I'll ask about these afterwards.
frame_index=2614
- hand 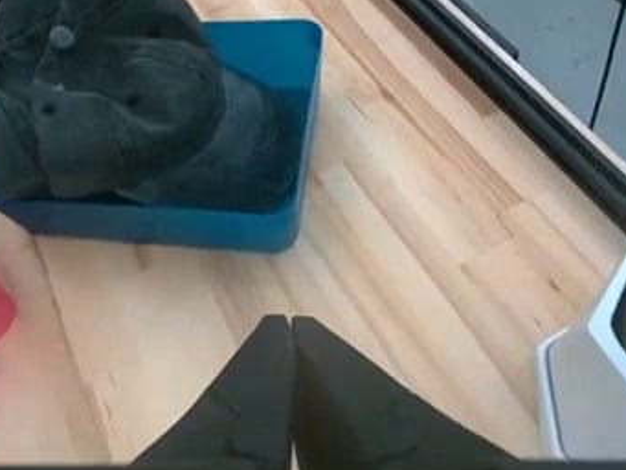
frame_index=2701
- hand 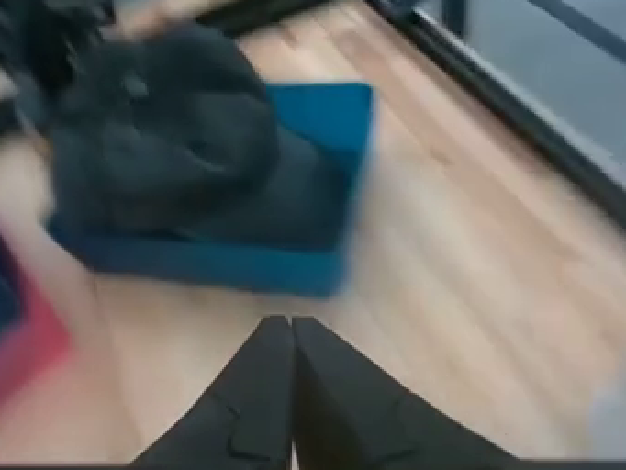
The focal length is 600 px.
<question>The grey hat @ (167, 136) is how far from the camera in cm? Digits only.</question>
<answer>42.9</answer>
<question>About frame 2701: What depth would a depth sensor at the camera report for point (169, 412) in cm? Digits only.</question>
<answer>42.4</answer>
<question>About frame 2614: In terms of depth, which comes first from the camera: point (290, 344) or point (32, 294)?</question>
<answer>point (290, 344)</answer>
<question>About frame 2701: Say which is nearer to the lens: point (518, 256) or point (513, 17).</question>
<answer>point (518, 256)</answer>
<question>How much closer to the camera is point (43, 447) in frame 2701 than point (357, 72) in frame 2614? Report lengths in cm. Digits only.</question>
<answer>12.5</answer>
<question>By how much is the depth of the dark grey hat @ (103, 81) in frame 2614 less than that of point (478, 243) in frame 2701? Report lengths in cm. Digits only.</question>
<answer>8.7</answer>
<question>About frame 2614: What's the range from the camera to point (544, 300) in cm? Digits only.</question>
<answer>42.5</answer>
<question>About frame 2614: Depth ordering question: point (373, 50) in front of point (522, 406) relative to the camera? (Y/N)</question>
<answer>N</answer>
